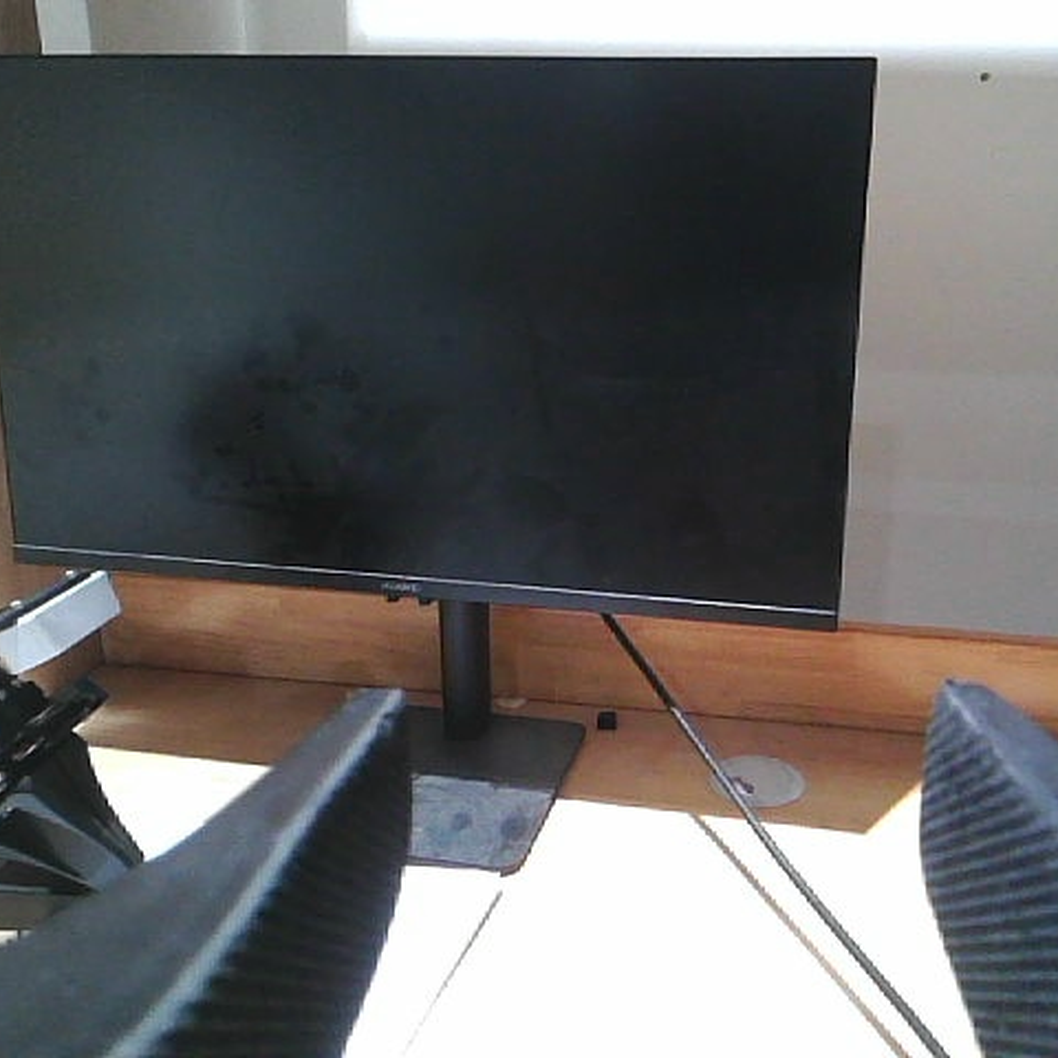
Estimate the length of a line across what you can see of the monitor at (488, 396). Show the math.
True size ≈ 54.0 cm
Edge pixels: (0, 395), (853, 398)
Size in the image = √((853 - 0)² + (398 - 395)²) = 853 px
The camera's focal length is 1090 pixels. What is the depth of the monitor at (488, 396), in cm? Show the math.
Distance = focal length × true size / size in the image = 1090 × 54.0 / 853 = 69.0 cm
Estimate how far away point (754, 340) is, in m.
0.629
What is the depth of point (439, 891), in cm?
65.1
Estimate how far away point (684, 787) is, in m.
0.782
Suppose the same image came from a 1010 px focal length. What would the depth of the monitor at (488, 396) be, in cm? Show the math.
Distance = focal length × true size / size in the image = 1010 × 54.0 / 853 = 63.9 cm
